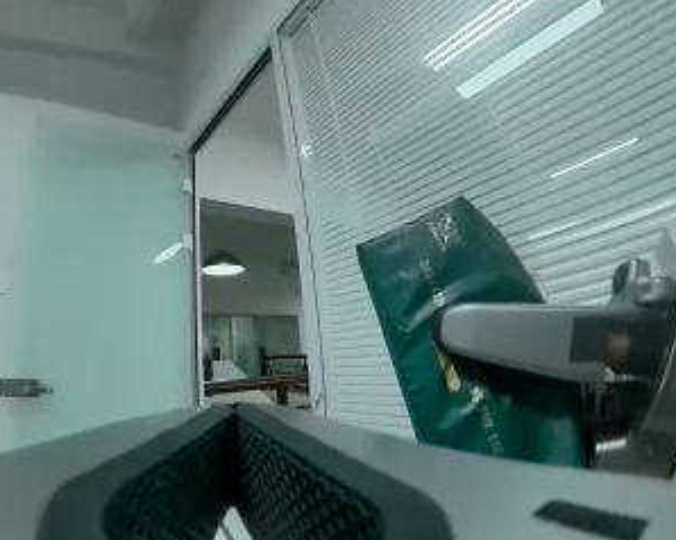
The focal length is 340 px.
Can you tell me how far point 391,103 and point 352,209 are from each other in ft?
0.941

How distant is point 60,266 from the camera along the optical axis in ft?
3.985

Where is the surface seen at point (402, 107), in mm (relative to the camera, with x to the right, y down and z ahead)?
(170, -384, 798)

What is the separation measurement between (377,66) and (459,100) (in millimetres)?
287

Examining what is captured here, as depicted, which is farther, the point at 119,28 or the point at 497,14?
the point at 119,28

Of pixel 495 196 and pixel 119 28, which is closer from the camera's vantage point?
pixel 495 196

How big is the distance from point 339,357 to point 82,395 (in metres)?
1.182

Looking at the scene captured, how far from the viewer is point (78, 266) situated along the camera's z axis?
1270mm

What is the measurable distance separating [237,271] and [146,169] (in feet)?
7.215

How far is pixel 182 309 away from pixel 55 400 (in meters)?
0.737

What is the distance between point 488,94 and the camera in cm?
64.8

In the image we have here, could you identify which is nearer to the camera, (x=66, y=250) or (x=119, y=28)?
(x=66, y=250)

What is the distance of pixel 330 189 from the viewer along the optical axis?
0.956 metres

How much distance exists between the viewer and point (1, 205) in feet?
3.472

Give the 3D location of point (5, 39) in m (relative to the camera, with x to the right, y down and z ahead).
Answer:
(-1.981, -1.480, 1.188)

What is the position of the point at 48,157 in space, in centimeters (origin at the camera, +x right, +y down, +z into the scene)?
(-141.5, -56.5, 124.4)

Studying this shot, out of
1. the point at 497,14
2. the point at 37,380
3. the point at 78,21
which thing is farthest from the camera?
the point at 78,21

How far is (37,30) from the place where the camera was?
1342mm

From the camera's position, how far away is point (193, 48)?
1.926 m

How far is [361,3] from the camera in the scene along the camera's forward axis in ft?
2.967

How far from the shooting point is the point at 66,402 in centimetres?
112.8

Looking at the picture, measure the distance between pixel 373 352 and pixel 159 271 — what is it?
1.209 meters

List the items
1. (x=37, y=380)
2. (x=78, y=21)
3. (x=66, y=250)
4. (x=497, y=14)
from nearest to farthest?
1. (x=497, y=14)
2. (x=37, y=380)
3. (x=66, y=250)
4. (x=78, y=21)
